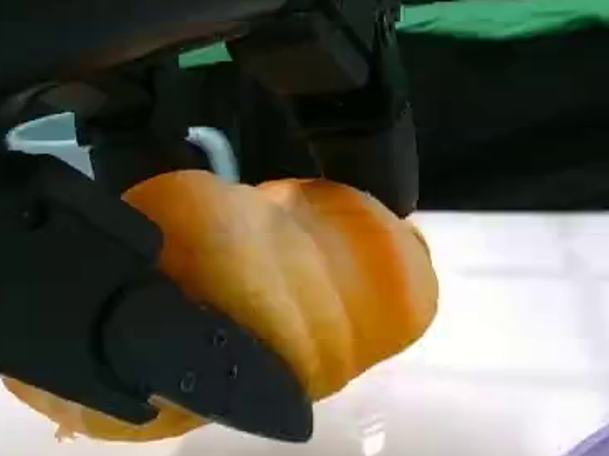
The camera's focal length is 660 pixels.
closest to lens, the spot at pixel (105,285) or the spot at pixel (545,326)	spot at pixel (105,285)
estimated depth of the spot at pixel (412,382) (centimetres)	25.7
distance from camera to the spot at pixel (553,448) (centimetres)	21.8
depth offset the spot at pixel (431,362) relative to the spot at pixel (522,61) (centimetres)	-30.0
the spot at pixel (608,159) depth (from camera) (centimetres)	58.3
